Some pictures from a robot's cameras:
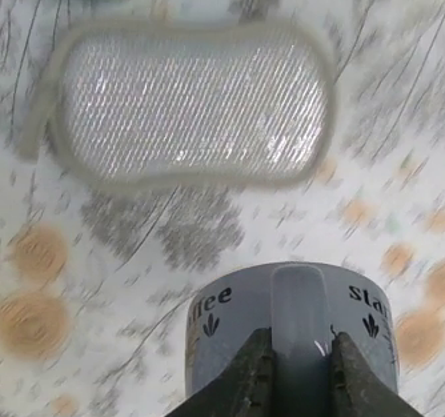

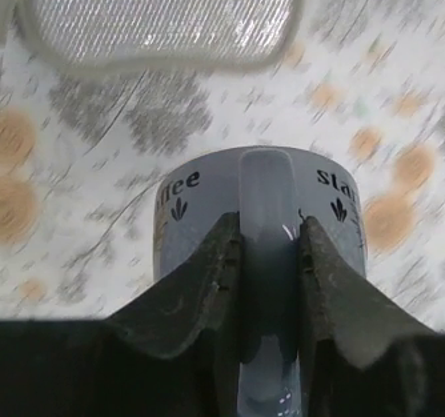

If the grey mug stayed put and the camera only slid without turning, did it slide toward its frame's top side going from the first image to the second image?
No.
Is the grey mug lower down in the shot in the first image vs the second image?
Yes.
